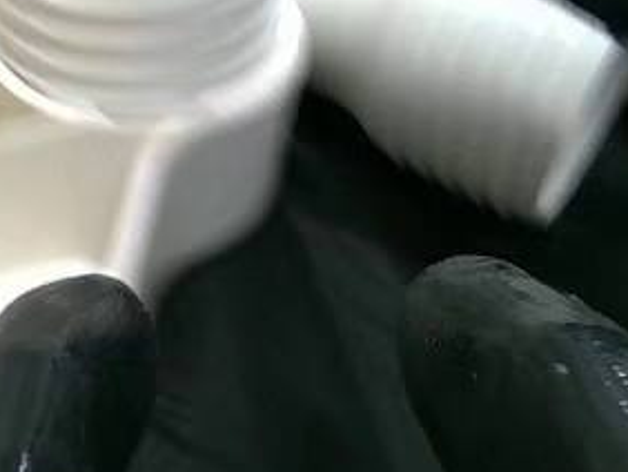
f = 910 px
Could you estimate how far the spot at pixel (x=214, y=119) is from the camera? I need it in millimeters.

Somewhere near 156 millimeters.

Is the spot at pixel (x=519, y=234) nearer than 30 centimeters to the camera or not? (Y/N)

Y

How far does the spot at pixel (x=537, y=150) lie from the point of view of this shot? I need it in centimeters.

Estimated at 17.0 centimeters.

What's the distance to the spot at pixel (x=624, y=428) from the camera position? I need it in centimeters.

That's 6.6 centimeters.

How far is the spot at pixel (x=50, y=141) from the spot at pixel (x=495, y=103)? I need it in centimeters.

roughly 7.9 centimeters

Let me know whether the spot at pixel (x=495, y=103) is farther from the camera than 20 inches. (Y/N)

N

